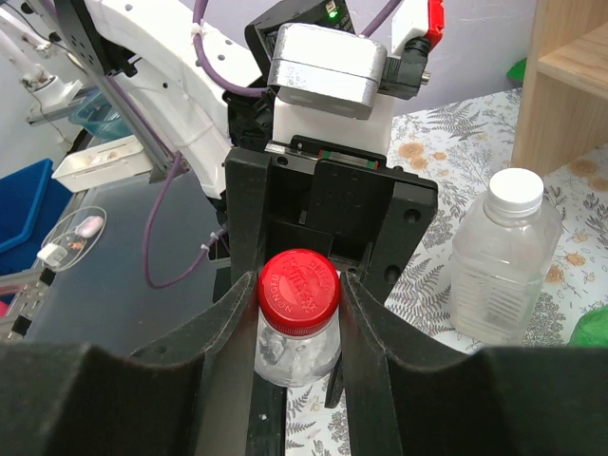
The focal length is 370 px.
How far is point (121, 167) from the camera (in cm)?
89.9
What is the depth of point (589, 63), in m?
0.383
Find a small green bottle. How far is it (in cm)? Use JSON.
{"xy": [590, 332], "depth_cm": 32.0}
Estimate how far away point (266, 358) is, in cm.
18.3
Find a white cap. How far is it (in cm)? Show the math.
Position in the image: (516, 189)
Opposite edges: (512, 217), (518, 168)
Span in the image = √((518 - 512)² + (217 - 168)²) = 49 px
Physical span ≈ 4.1 cm
Distance from the camera = focal length · physical span / span in the image = 370 · 4.1 / 49 = 31.0 cm
